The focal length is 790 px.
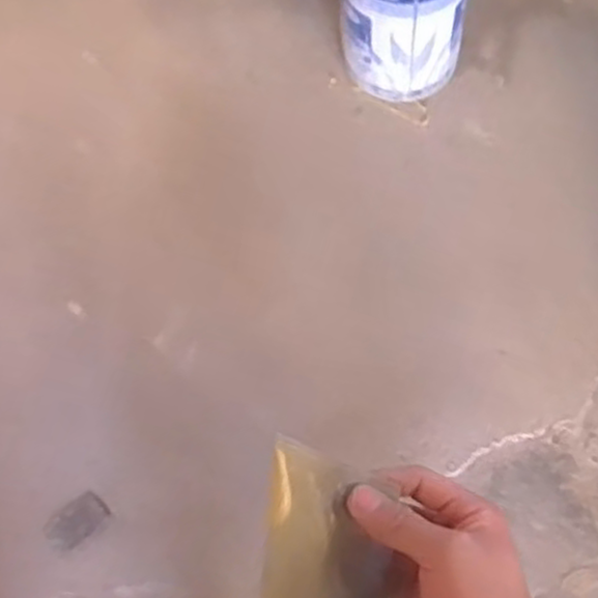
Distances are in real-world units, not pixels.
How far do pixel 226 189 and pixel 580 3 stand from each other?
0.933 m

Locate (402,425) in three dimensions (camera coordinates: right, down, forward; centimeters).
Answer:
(20.8, 25.3, 155.6)

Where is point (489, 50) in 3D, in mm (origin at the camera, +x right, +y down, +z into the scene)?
(437, -563, 1809)

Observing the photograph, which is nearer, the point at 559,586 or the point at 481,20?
the point at 559,586

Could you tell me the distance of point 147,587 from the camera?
5.086ft

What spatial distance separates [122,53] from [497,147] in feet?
2.863

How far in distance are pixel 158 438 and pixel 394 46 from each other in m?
0.920

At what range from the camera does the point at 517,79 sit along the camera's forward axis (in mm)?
1774

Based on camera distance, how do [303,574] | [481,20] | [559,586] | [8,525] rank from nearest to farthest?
[303,574] → [559,586] → [8,525] → [481,20]

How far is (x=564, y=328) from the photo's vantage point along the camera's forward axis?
5.193 feet

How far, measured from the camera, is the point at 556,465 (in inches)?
61.64

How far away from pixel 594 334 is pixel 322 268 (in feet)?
1.898

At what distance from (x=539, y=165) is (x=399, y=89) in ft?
1.139

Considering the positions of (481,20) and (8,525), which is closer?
(8,525)

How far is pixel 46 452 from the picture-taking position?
1.654 metres

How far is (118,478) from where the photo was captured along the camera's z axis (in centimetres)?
160.6

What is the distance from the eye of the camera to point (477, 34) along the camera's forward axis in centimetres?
183.4

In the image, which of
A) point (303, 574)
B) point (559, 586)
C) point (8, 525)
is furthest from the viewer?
point (8, 525)

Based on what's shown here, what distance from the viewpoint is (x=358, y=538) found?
1.442 feet

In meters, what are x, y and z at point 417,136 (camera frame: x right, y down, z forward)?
(0.260, -0.351, 1.735)

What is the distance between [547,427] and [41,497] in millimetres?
1017

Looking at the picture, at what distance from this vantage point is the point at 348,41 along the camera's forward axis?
1.700m
